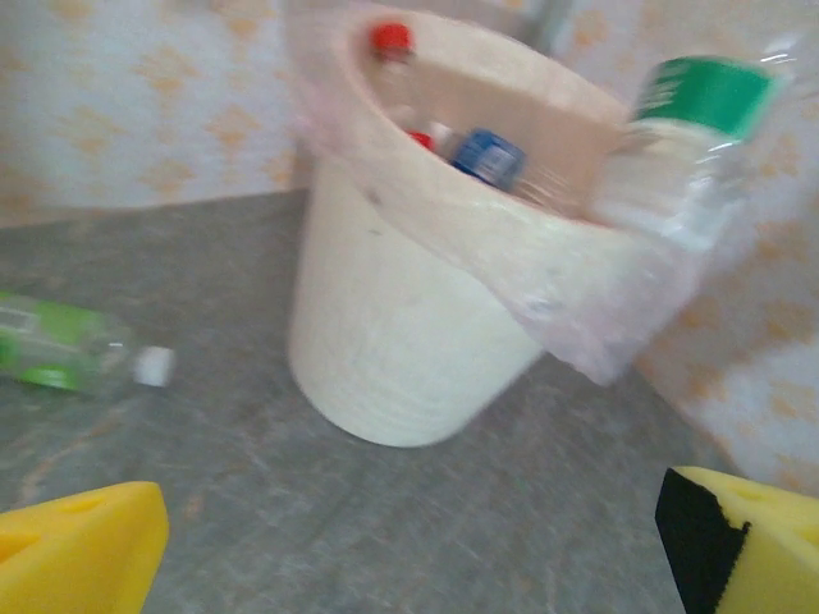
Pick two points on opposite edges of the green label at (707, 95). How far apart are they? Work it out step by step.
Actual size ≈ 3.1 cm
Endpoints: (702, 125), (715, 58)
Size in pixels = sqrt((715 - 702)^2 + (125 - 58)^2) = 68 px
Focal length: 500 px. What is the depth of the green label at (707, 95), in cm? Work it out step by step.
Distance = focal length * actual size / size in pixels = 500 * 3.1 / 68 = 22.8 cm
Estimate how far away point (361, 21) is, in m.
0.350
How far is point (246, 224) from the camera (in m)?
0.613
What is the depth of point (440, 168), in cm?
25.4
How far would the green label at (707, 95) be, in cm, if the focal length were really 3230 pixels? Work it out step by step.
Distance = focal length * actual size / size in pixels = 3230 * 3.1 / 68 = 147.2 cm
